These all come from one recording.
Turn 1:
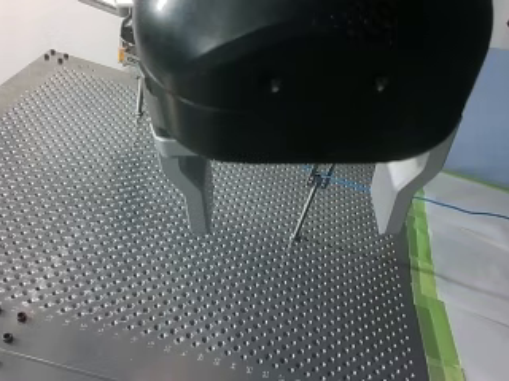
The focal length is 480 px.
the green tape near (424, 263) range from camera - 0.81 m.
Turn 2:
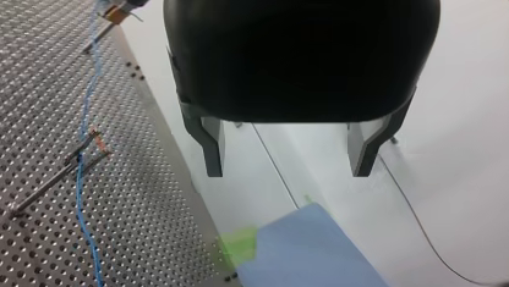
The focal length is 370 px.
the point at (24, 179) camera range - 0.49 m.
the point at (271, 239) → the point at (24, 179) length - 0.67 m.
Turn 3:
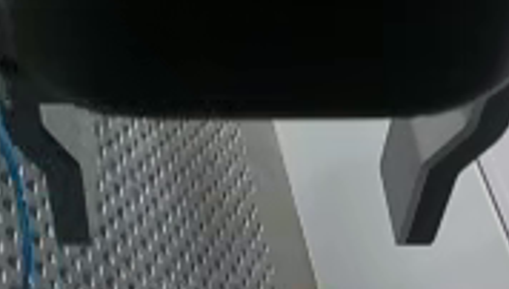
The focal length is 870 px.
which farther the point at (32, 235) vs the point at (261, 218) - The point at (261, 218).
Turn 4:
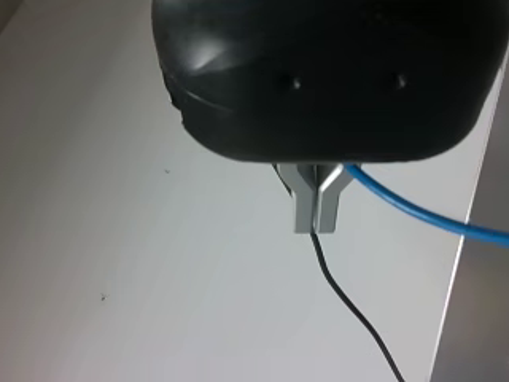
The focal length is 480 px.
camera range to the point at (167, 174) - 1.46 m.
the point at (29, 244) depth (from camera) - 1.53 m.
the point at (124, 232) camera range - 1.41 m.
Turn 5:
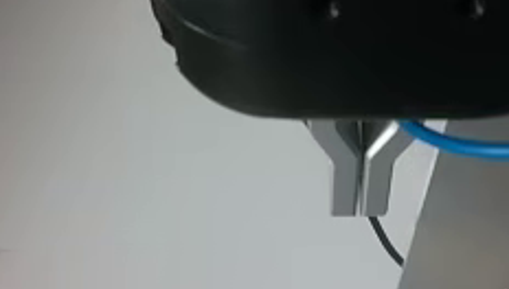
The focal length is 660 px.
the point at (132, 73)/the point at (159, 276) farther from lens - The point at (132, 73).
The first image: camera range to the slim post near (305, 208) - 0.75 m.
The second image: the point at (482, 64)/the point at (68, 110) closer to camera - The point at (68, 110).
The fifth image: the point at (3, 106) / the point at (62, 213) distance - 0.33 m.
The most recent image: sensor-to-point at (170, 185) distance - 1.23 m.
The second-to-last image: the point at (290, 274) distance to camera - 1.17 m.
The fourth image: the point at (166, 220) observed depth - 1.38 m.
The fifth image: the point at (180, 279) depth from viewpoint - 1.13 m.
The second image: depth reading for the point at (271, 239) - 1.02 m.
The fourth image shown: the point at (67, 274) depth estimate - 1.42 m.
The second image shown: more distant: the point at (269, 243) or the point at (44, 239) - The point at (269, 243).
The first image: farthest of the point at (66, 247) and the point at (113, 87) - The point at (113, 87).
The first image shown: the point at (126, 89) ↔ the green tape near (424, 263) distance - 0.68 m.
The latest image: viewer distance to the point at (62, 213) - 1.28 m.
